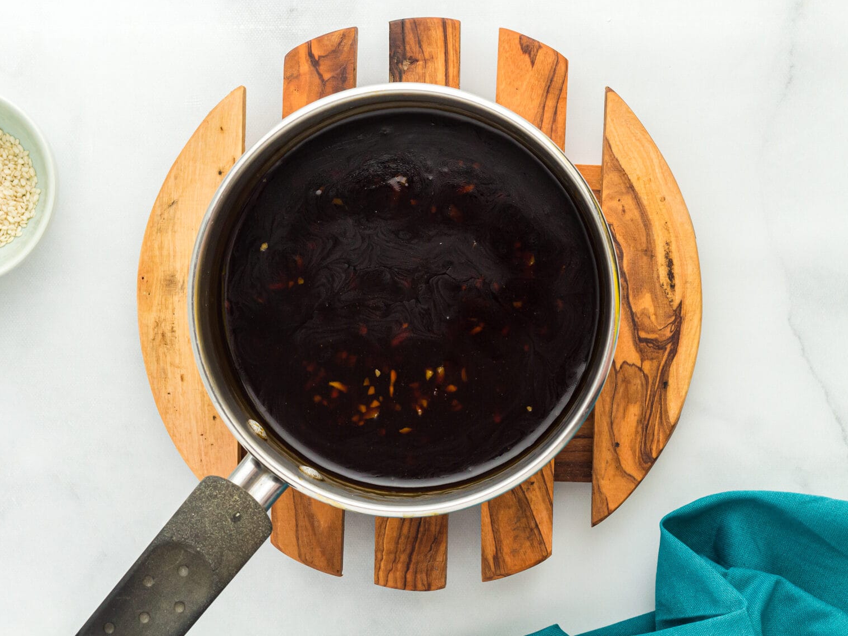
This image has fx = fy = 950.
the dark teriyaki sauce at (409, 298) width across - 0.132 meters.
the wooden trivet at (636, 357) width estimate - 0.221 meters.
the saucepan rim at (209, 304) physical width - 0.146 meters.
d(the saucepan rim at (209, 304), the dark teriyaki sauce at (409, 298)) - 0.071 meters.
